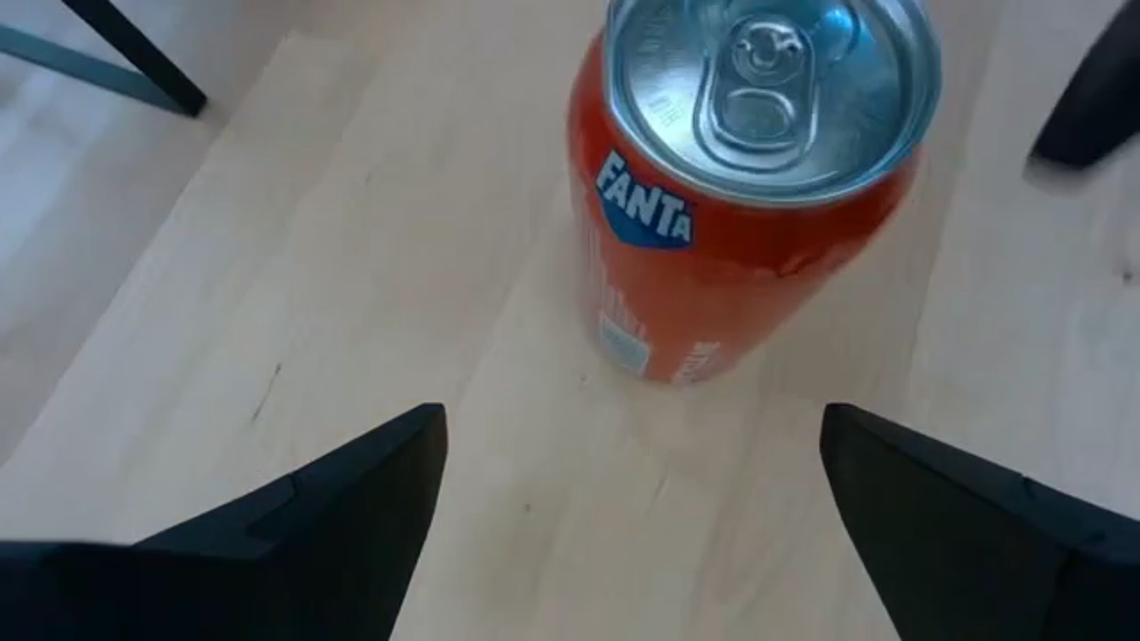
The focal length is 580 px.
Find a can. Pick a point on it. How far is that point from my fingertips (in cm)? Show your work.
Where the fingertips would meet: at (628, 427), depth ≈ 11.0 cm
Can: at (754, 104), depth ≈ 9.2 cm
Forward = object depth − fingertip depth = 9.2 − 11.0 = -1.8 cm
Right of the fingertips ≈ 1.9 cm
Down from the fingertips ≈ -5.5 cm
Distance = √(forward² + right² + down²) = √((-1.8)² + 1.9² + (-5.5)²) = 6.1 cm
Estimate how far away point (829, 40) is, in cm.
9.3
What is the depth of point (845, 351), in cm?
20.2
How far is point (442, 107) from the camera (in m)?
0.23
